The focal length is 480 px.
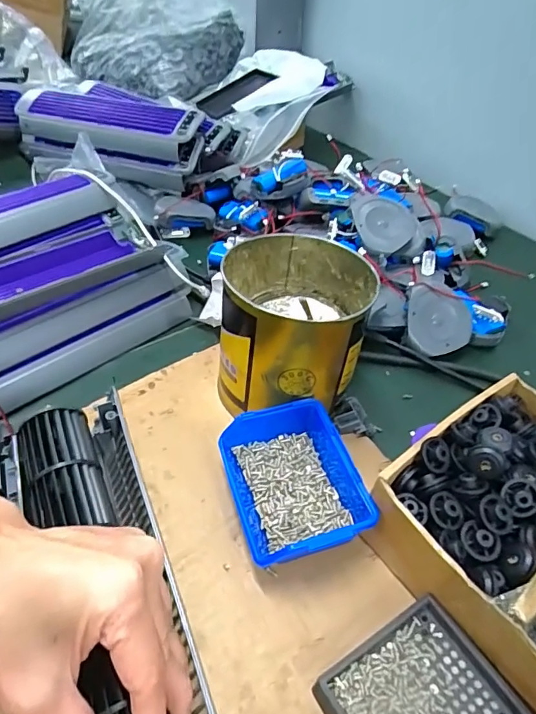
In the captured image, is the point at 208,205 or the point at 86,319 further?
the point at 208,205

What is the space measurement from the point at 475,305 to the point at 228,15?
65.6 centimetres

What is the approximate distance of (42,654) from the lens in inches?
7.57

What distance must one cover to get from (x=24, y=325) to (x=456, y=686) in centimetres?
40.2

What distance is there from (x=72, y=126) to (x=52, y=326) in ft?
1.162

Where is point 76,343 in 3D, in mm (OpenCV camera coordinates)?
(-173, -13, 436)

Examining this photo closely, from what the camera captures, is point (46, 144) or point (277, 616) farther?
point (46, 144)

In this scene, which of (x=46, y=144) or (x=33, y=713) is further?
(x=46, y=144)

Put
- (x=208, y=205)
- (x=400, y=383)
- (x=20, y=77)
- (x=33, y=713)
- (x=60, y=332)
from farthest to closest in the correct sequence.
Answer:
(x=20, y=77)
(x=208, y=205)
(x=400, y=383)
(x=60, y=332)
(x=33, y=713)

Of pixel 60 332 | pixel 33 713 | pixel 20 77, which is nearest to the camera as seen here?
pixel 33 713

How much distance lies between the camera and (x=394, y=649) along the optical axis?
28.4cm

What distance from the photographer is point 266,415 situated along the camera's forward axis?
367 mm

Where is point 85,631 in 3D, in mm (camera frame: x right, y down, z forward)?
(-72, 109, 190)

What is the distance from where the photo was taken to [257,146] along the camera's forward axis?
690mm

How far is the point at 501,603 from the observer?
0.254 metres

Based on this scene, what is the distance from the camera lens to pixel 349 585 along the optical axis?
1.061ft

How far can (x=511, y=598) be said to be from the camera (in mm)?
254

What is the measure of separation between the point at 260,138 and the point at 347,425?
476 millimetres

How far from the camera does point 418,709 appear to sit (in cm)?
26.3

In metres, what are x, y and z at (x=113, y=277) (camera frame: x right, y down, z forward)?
(-0.144, -0.074, 0.450)

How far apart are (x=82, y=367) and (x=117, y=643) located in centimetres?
29.1

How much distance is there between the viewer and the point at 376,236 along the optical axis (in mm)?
545

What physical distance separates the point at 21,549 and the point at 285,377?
0.669 ft
